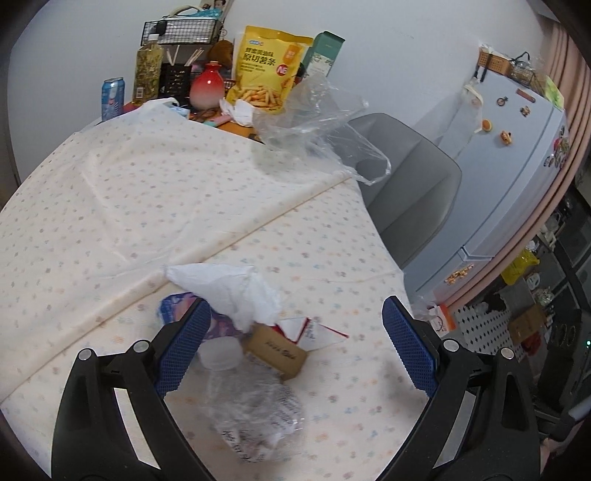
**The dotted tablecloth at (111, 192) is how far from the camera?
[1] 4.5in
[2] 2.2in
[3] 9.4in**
3

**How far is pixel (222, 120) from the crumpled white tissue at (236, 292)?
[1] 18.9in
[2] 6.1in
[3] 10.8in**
1

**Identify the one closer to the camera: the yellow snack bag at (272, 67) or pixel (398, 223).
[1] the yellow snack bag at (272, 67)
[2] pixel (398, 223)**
1

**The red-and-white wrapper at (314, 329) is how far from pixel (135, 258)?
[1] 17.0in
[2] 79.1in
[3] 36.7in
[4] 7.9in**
4

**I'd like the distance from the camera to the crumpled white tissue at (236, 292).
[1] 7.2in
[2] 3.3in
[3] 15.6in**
1

